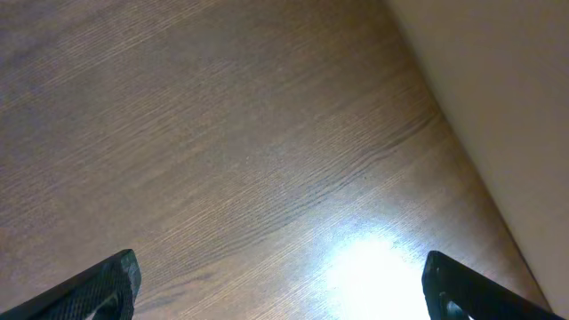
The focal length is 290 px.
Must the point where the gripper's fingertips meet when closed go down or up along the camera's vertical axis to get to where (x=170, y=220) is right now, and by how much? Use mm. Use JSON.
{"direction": "down", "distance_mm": 36}

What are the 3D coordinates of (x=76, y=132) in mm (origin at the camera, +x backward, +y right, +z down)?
(-319, -229, -29)

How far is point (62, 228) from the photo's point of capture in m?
0.314

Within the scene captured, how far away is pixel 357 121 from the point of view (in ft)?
1.226

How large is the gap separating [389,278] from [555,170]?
21.8 centimetres

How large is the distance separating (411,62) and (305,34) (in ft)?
0.491

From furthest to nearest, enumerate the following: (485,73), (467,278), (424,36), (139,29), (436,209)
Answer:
(436,209)
(424,36)
(139,29)
(485,73)
(467,278)

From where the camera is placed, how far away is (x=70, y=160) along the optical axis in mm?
317

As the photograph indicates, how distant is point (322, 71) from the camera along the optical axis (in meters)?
0.368

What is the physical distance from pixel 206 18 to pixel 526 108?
36.2 centimetres

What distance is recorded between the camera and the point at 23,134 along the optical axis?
0.310m

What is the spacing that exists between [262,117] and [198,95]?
8.0cm

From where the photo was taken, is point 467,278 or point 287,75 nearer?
point 467,278

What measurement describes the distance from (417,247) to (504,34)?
26.4 centimetres

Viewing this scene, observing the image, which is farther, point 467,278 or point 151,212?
point 151,212

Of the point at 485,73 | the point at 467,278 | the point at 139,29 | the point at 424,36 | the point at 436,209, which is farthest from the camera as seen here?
the point at 436,209

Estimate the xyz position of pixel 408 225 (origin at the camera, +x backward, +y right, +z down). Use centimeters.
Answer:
(-38.3, 16.9, 8.8)

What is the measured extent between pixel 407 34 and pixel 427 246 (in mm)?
286

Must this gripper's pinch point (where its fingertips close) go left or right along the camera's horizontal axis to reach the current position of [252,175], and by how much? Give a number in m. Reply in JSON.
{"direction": "left", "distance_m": 0.035}

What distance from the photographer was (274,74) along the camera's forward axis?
1.172ft

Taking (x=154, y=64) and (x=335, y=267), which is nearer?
(x=154, y=64)

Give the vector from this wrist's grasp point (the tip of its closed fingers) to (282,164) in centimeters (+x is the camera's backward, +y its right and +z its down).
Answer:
(-26.2, 0.1, -2.9)

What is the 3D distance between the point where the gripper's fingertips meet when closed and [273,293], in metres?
0.287

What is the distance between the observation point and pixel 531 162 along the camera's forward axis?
0.314 m

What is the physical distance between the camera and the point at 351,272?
36.8 centimetres

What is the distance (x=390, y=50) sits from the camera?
38.4 cm

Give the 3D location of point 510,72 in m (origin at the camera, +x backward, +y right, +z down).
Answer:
(-0.282, 0.226, -0.086)
